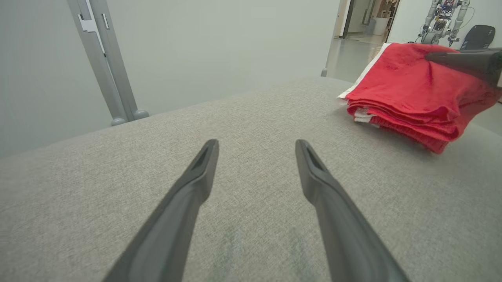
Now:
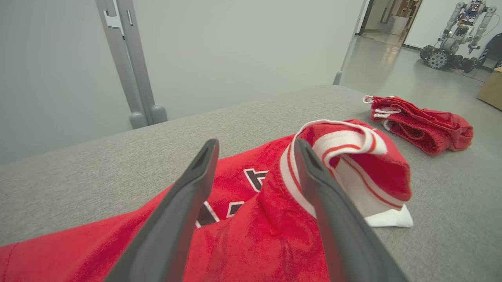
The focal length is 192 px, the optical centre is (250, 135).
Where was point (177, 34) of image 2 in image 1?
[156, 36]
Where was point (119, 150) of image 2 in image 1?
[88, 143]
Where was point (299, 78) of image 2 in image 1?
[285, 77]
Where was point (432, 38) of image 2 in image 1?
[413, 34]
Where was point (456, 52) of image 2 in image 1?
[437, 46]
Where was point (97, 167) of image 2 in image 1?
[62, 160]
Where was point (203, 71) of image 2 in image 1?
[186, 72]
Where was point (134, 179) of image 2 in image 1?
[100, 167]
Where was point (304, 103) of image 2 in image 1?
[286, 91]
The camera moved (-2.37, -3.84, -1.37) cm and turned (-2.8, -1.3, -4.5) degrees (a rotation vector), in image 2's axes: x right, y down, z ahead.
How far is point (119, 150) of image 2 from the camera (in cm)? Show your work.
Same point in image 1: (88, 143)
Lens distortion: small
Corrected for the turn = (88, 143) rotated by (2.8, 1.3, 4.5) degrees = (95, 121)
Disparity in y = 121 - 150 = -29 px
Pixels from centre = 121 - 135 = -14 px
Depth = (focal length * move down - pixels from centre * move ahead) / disparity = (192 * (-3.84) - (-14) * (-1.37)) / (-29) = (-737.28 - 19.18) / (-29) = -756.46 / (-29) = 26.1 cm
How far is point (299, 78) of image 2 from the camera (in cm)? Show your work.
Same point in image 1: (285, 77)
Lens distortion: small
Corrected for the turn = (285, 77) rotated by (2.8, 1.3, 4.5) degrees = (295, 69)
Disparity in y = 69 - 78 = -9 px, too small to triangulate
Depth ~ 92.4 cm
